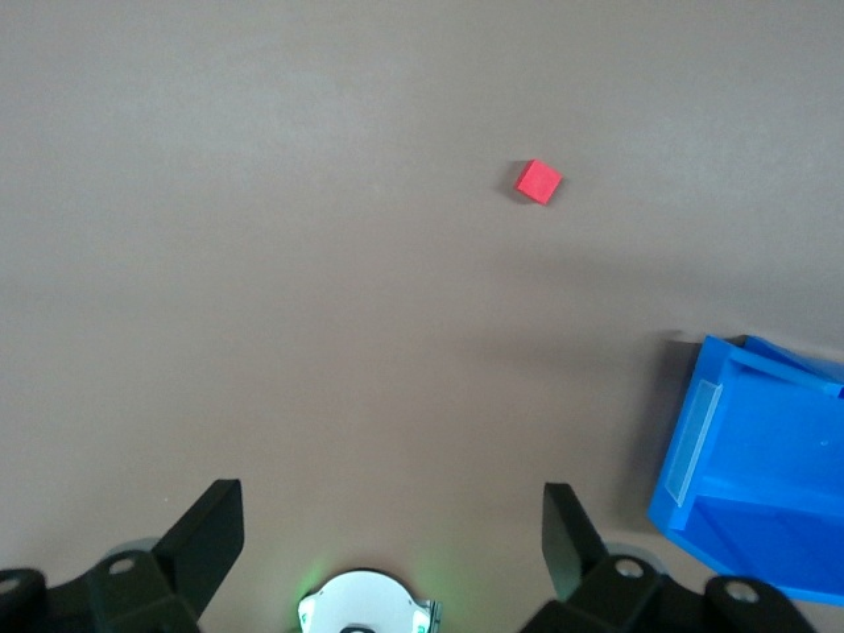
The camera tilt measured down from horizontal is 75°.
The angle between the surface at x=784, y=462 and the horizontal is 0°.
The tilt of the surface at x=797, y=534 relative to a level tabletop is 86°.
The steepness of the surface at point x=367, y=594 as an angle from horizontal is 6°.
